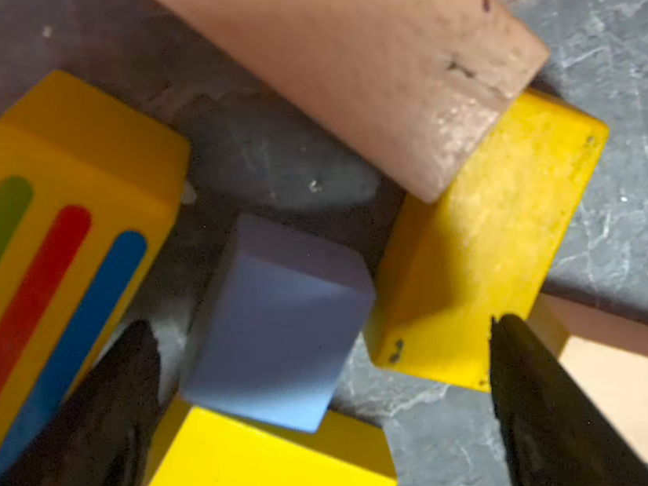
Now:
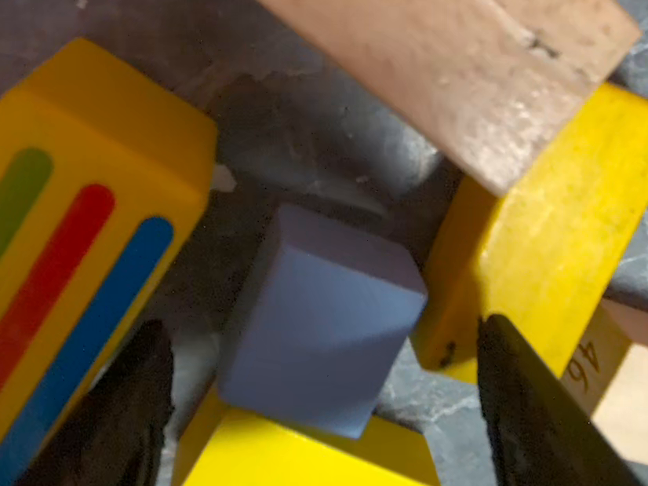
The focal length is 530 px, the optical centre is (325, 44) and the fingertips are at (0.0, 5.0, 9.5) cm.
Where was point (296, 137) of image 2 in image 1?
[253, 150]
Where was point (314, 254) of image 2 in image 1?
[269, 261]
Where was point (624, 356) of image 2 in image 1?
[563, 347]
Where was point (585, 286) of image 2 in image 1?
[522, 284]
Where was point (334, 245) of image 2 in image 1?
[288, 252]
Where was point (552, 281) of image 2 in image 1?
[491, 279]
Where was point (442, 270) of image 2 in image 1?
[392, 272]
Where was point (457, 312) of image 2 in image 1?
[405, 312]
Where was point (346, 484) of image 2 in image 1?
[305, 477]
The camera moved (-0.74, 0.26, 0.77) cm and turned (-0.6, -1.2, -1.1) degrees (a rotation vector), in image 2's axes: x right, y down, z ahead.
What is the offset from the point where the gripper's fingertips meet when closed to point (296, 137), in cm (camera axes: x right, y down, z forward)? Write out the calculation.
In image 1: (253, 150)
Lens distortion: small
Without the rotation = (253, 150) rotated by (0.6, 1.2, 1.1) degrees = (262, 143)
Shift in x = 262 - 296 = -34 px
Pixels from centre = 262 - 325 = -63 px
Depth = (focal length × move right - pixels from centre × move ahead) / shift = (530 × (-0.74) - (-63) × 0.77) / (-34) = (-392.2 - (-48.51)) / (-34) = -343.69 / (-34) = 10.1 cm
Right of the camera ≈ -0.5 cm
Down from the camera ≈ 1.6 cm
Offset = (right, down, depth) - fingertips = (-0.5, 1.6, 10.1) - (0.0, 5.0, 9.5) = (-0.5, -3.4, 0.6) cm
Between the fingers? no
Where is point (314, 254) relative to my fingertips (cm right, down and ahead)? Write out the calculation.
In image 1: (269, 261)
Lens distortion: small
Without the rotation = (269, 261) rotated by (0.6, 1.2, 1.1) degrees = (276, 253)
Shift in x = 276 - 314 = -38 px
Pixels from centre = 276 - 325 = -49 px
Depth = (focal length × move right - pixels from centre × move ahead) / shift = (530 × (-0.74) - (-49) × 0.77) / (-38) = (-392.2 - (-37.73)) / (-38) = -354.47 / (-38) = 9.3 cm
Right of the camera ≈ -0.2 cm
Down from the camera ≈ 3.5 cm
Offset = (right, down, depth) - fingertips = (-0.2, 3.5, 9.3) - (0.0, 5.0, 9.5) = (-0.2, -1.5, -0.2) cm
Between the fingers? maybe
